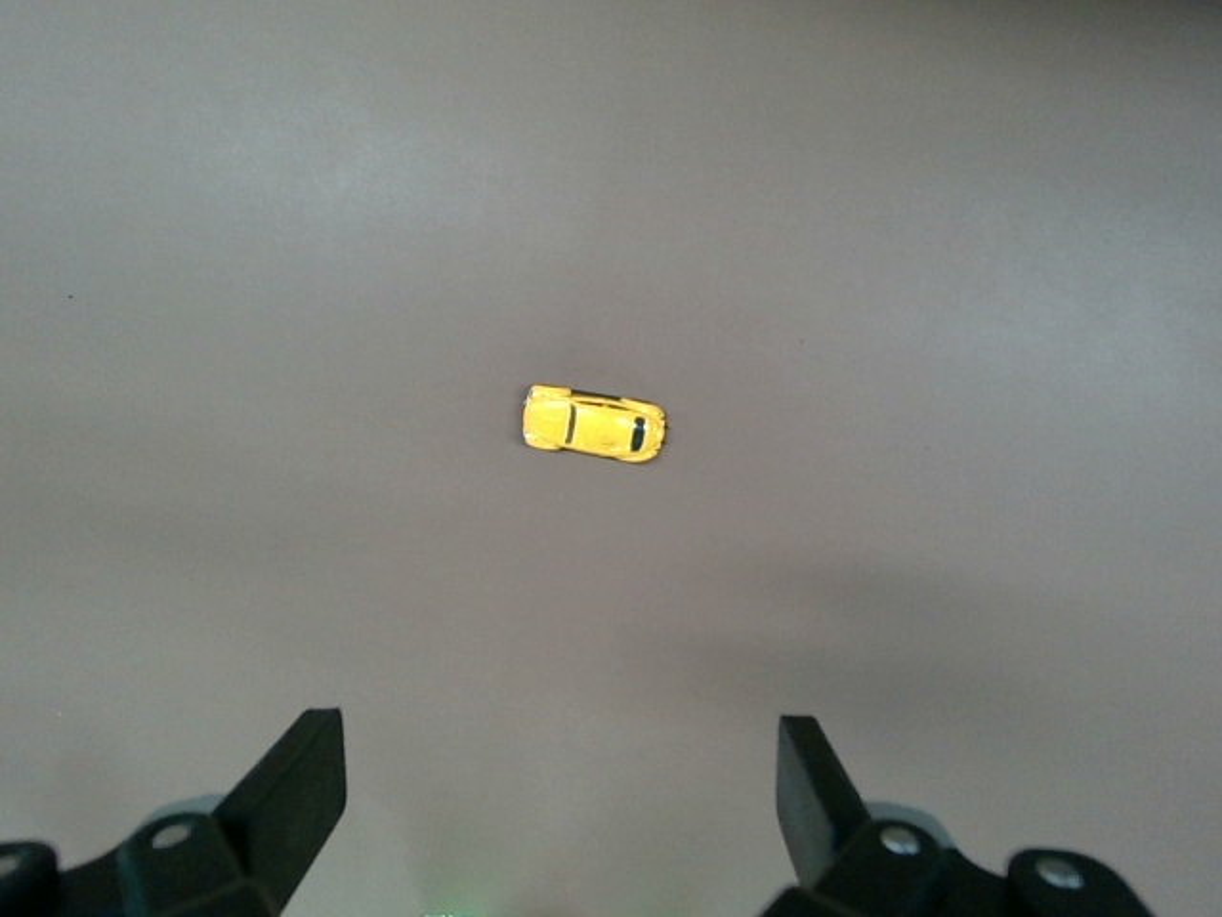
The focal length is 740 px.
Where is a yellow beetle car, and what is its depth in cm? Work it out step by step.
Location: (562, 419)
Edge pixels: (523, 414), (662, 434)
Apparent span = sqrt((662 - 523)**2 + (434 - 414)**2) = 140 px
True span ~ 10.6 cm
Distance from the camera = focal length * true span / apparent span = 740 * 10.6 / 140 = 56.0 cm
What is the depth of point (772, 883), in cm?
63.7
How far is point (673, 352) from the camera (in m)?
0.564
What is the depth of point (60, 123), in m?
0.544
